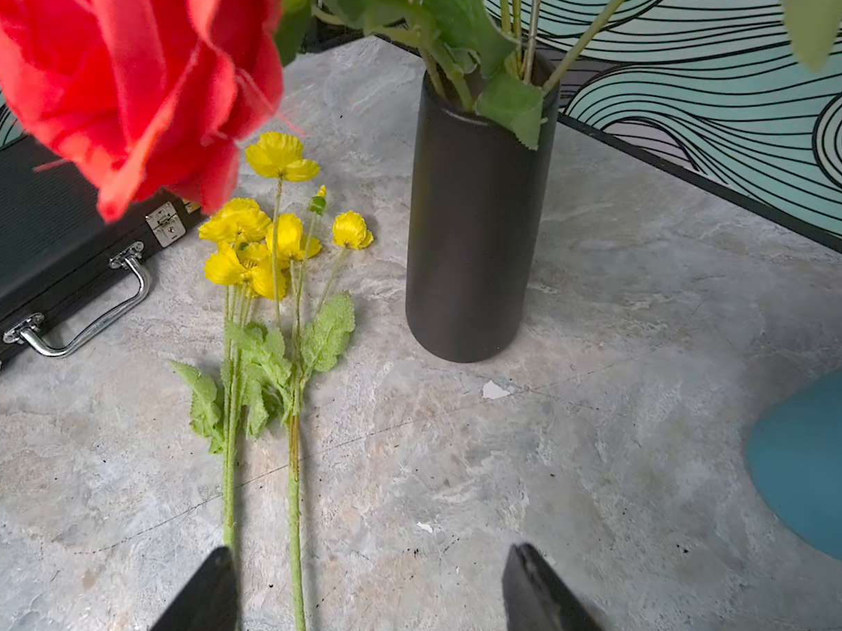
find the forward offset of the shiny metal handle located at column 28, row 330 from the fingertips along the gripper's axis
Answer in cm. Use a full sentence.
To be level with the shiny metal handle located at column 28, row 330, the gripper must still advance 29.7 cm.
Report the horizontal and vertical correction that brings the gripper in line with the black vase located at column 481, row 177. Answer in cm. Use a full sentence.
Getting the TCP in line with the black vase located at column 481, row 177 takes 6.4 cm right and 3.3 cm up.
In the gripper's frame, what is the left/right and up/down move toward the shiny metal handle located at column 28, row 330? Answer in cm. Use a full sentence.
In the gripper frame, pointing the fingers straight at the shiny metal handle located at column 28, row 330 calls for a shift of 30.0 cm left and 11.4 cm down.
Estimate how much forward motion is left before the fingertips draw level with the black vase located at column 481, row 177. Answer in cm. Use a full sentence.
Along the gripper's pointing direction, the black vase located at column 481, row 177 lies ahead of the fingertips by 19.6 cm.
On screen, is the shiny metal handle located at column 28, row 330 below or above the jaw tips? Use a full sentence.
The shiny metal handle located at column 28, row 330 appears above the jaw tips in the picture.
